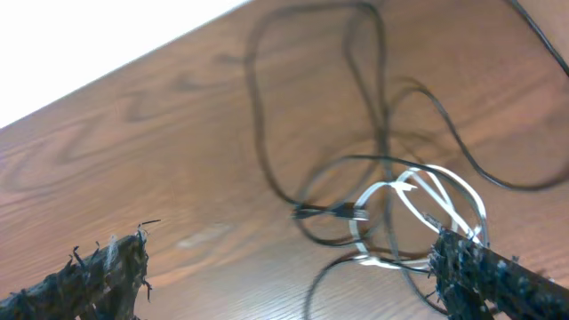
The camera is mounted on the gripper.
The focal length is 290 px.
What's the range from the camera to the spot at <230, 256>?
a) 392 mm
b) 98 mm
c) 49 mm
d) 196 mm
a
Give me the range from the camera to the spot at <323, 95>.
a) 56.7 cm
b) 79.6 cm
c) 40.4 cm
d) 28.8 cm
c
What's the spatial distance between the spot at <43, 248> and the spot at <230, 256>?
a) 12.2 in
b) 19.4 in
a
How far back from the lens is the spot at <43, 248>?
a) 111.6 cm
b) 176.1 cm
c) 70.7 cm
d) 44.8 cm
d
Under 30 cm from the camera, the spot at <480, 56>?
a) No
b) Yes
a
